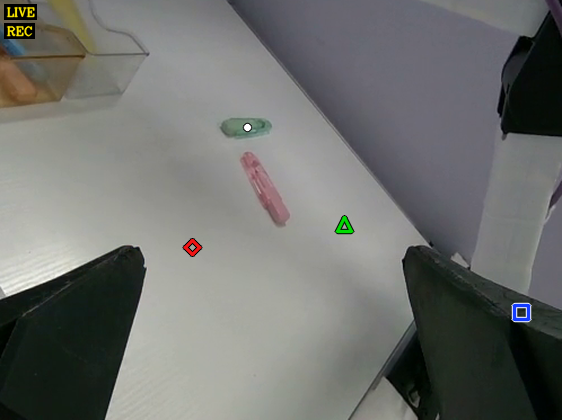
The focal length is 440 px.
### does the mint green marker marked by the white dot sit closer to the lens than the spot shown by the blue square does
no

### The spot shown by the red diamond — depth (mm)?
approx. 444 millimeters

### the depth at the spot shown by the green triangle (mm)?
approx. 645 millimeters

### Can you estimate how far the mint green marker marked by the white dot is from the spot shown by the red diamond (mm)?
approx. 236 millimeters

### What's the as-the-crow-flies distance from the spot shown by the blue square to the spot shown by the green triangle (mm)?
approx. 563 millimeters

